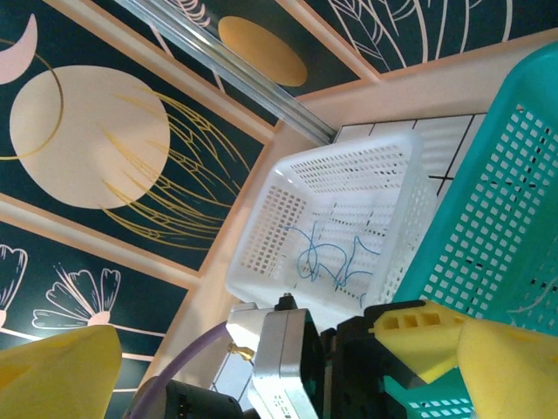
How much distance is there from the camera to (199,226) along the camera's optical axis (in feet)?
2.358

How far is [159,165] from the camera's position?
2.176 feet

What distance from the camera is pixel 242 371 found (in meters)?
0.639

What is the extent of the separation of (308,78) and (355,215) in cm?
25.6

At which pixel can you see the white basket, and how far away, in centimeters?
(288, 210), 67.6 centimeters

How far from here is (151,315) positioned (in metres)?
0.705

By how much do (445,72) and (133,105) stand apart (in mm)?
513

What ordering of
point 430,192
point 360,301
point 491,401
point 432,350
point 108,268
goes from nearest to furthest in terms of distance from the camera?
point 491,401 < point 432,350 < point 430,192 < point 360,301 < point 108,268

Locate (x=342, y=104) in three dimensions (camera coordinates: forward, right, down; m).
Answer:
(0.638, 0.118, -0.202)

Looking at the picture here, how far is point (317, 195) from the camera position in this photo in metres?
0.669

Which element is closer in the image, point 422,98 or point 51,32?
point 422,98

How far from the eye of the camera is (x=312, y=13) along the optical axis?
0.437m

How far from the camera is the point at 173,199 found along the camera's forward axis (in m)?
0.687

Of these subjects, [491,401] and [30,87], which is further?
[30,87]

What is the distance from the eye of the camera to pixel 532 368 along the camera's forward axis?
0.066m

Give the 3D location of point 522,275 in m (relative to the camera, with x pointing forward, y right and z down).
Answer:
(0.330, 0.236, 0.060)

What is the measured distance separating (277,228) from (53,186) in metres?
0.404

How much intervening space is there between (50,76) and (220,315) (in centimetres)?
55.7
